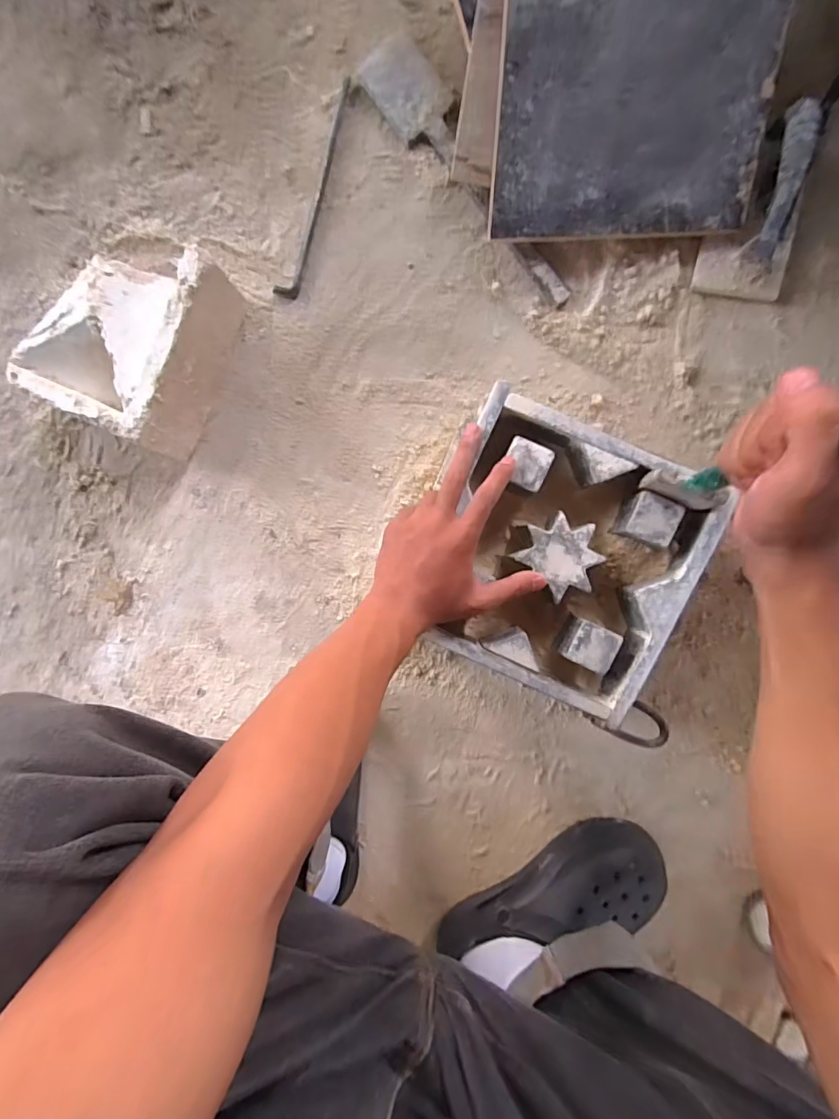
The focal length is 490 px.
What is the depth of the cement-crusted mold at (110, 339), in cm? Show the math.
Edges: (17, 345), (204, 431)
Actual span ~ 22.4 cm
Span in the image = sqrt((204 - 17)**2 + (431 - 345)**2) = 206 px
Distance = focal length * actual span / span in the image = 490 * 22.4 / 206 = 53.3 cm
